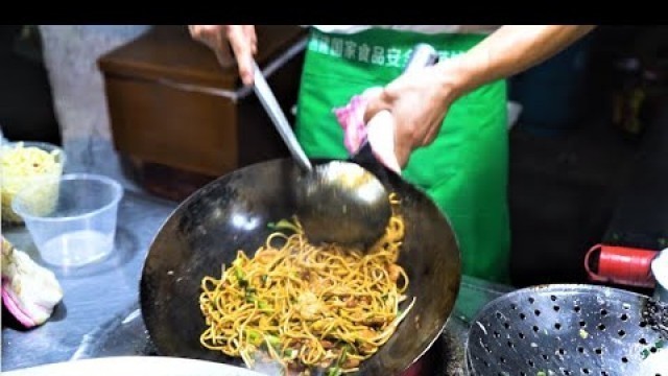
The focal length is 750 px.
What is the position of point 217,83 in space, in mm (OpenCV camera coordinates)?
(-269, -242, 1733)

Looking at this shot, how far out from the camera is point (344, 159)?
1.07m

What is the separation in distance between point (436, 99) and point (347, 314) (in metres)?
0.37

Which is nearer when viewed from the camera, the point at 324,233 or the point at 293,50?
the point at 324,233

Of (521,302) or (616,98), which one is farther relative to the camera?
(616,98)

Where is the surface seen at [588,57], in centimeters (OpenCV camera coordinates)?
(94, -48, 278)

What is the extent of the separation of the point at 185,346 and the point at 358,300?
0.78 feet

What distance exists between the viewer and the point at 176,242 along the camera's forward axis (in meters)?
1.03

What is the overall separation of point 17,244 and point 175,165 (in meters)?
0.56

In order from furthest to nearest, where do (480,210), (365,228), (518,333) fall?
(480,210)
(365,228)
(518,333)

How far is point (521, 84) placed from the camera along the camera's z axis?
2.81m

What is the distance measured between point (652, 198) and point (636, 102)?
129 centimetres

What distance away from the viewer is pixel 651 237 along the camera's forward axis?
1327mm

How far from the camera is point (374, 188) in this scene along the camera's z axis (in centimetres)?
104

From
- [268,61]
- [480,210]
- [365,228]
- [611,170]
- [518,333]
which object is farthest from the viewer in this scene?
[611,170]

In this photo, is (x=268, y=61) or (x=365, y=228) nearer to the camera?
(x=365, y=228)

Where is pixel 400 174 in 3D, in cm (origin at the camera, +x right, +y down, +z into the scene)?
(9, -2, 103)

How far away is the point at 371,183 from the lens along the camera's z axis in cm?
104

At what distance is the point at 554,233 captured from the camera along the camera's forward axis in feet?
8.45

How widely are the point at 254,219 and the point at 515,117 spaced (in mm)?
1734

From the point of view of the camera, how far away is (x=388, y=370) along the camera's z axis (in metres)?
0.86

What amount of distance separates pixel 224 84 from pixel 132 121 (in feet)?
0.94

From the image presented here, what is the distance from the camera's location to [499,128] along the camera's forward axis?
1.52m
